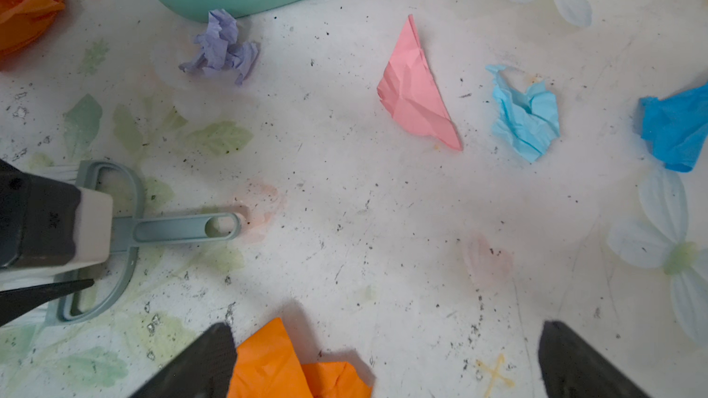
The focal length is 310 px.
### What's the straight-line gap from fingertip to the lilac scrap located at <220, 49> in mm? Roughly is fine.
246 mm

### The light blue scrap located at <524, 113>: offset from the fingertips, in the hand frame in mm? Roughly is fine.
Right by 106 mm, then up by 11 mm, then forward by 161 mm

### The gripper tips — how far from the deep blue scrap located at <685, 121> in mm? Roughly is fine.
293 mm

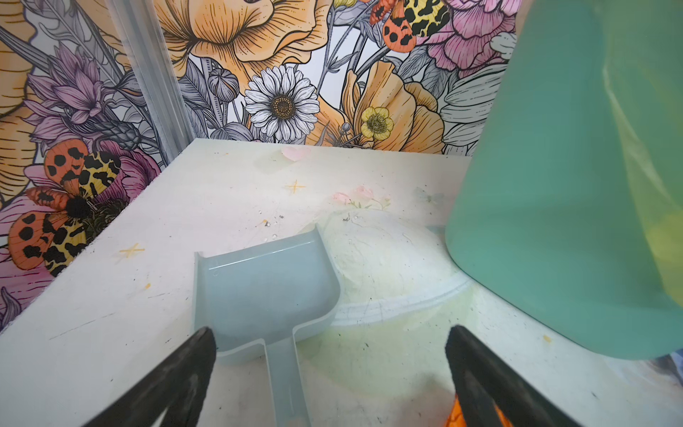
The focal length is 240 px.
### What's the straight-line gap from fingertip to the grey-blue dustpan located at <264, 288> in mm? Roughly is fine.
151 mm

